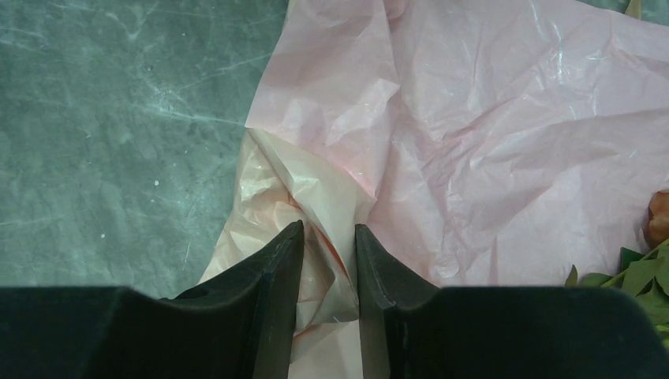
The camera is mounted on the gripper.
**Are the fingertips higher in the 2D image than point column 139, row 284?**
Yes.

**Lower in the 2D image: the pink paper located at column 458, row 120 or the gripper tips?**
The gripper tips are lower in the 2D image.

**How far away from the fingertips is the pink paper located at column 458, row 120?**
The fingertips are 0.121 meters from the pink paper located at column 458, row 120.

